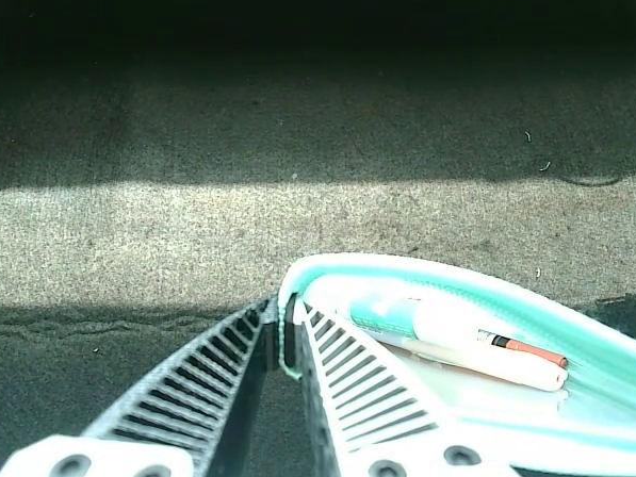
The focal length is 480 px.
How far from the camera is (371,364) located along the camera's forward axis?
0.347 feet

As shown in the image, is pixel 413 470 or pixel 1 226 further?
pixel 1 226

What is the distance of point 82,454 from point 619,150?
34.8 centimetres

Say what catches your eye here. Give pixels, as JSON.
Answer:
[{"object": "teal pouch", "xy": [593, 408]}]

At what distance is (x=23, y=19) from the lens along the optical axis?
1.172 feet

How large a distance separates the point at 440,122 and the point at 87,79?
24.6 cm

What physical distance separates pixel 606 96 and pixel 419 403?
0.316 meters

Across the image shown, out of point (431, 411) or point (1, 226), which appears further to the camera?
point (1, 226)

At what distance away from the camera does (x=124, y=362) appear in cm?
29.6

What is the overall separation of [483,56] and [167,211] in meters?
0.240

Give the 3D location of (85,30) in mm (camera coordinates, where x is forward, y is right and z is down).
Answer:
(354, -166, -149)

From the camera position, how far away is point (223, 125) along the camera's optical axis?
0.333 metres

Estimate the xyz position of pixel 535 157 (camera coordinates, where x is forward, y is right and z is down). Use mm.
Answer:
(315, 143, -54)

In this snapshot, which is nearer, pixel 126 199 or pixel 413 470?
pixel 413 470

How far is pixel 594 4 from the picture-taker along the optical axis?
0.339m

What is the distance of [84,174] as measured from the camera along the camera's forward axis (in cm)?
32.8

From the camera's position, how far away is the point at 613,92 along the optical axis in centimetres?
32.3

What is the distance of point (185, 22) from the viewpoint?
0.352 metres
